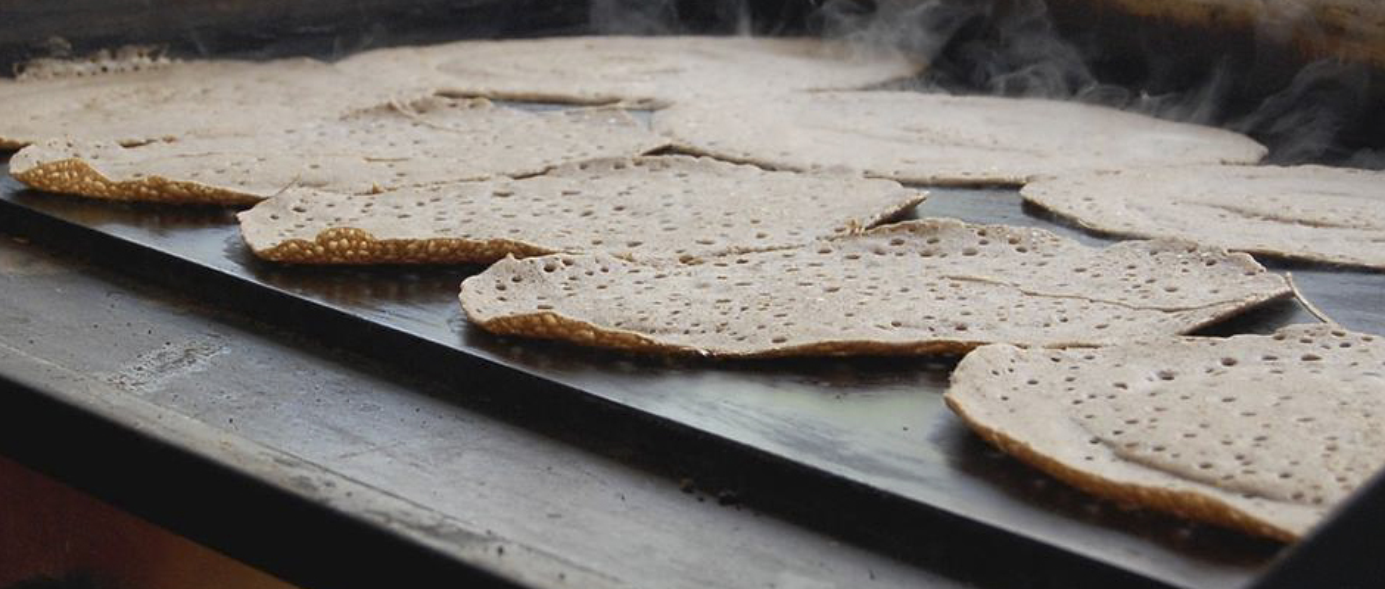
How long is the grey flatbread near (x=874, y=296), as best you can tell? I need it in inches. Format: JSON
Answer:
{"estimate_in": 7.5}
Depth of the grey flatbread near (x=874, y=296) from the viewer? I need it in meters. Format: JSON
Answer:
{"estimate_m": 0.588}
